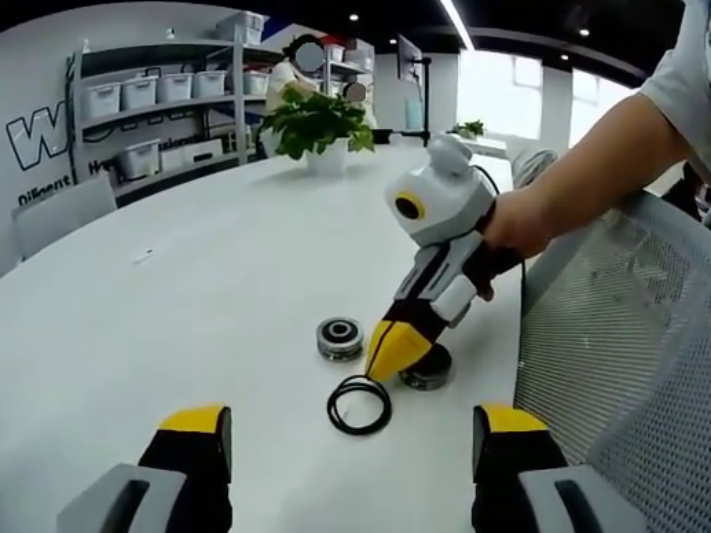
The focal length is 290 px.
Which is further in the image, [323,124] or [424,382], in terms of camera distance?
[323,124]

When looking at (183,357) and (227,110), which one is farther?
(227,110)

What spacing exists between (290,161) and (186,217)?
743 millimetres

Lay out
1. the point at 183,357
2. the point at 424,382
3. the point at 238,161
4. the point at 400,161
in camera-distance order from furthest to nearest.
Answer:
the point at 238,161 > the point at 400,161 > the point at 183,357 > the point at 424,382

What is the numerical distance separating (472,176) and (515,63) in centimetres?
571.6

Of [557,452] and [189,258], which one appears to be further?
[189,258]

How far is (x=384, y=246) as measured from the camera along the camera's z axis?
0.443 metres

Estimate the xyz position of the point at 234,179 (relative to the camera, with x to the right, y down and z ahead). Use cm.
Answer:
(-44.7, -32.4, 97.8)

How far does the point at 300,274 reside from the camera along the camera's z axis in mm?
375

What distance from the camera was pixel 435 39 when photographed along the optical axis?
4036mm

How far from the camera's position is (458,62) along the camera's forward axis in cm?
414.2

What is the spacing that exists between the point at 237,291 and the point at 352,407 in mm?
214

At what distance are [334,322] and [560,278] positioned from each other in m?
0.284

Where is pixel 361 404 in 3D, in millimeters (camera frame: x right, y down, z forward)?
(4, 105, 204)

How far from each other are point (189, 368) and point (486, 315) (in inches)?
12.18

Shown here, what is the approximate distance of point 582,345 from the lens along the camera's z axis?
200 mm

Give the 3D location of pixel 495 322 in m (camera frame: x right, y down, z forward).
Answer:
(0.151, 0.059, 0.284)

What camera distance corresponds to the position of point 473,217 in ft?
0.674

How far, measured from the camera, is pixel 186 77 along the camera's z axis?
1.603m

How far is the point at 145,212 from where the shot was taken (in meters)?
0.718

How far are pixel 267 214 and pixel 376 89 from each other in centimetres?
504.8

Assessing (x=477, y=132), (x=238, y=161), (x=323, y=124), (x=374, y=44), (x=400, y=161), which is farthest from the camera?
(x=374, y=44)

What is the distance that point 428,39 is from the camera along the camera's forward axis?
408.6cm
